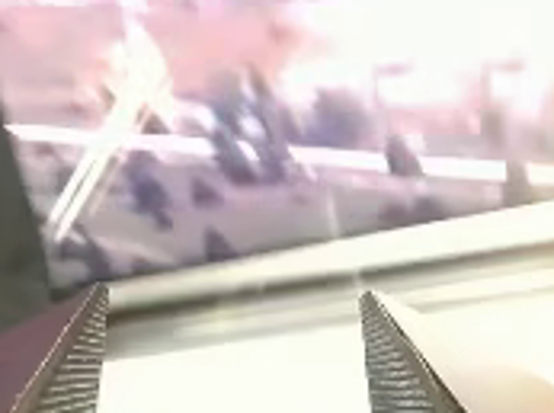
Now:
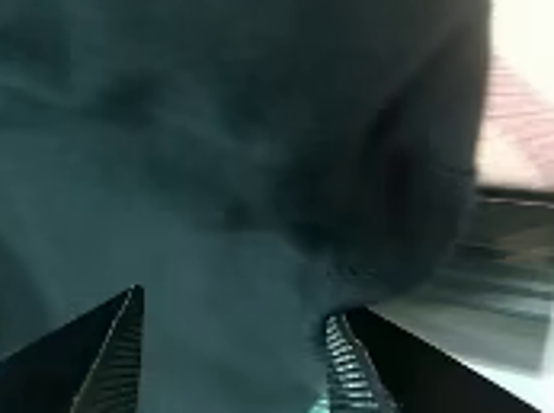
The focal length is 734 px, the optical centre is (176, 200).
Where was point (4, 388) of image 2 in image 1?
on the gripper
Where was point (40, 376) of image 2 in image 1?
on the gripper
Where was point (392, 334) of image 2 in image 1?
on the gripper
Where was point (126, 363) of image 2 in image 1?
on the gripper
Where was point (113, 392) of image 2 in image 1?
on the gripper
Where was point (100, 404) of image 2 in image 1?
on the gripper
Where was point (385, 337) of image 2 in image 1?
on the gripper
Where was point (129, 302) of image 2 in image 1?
on the gripper
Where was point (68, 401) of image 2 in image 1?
on the gripper
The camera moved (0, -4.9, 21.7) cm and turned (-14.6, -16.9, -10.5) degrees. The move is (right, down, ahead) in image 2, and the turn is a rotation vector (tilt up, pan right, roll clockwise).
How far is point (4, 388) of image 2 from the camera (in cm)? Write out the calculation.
In image 1: it moves with the camera, so can't triangulate
Depth by eye ≈ 11.1 cm
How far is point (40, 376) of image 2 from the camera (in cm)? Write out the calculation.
In image 1: it moves with the camera, so can't triangulate
Depth by eye ≈ 11.6 cm
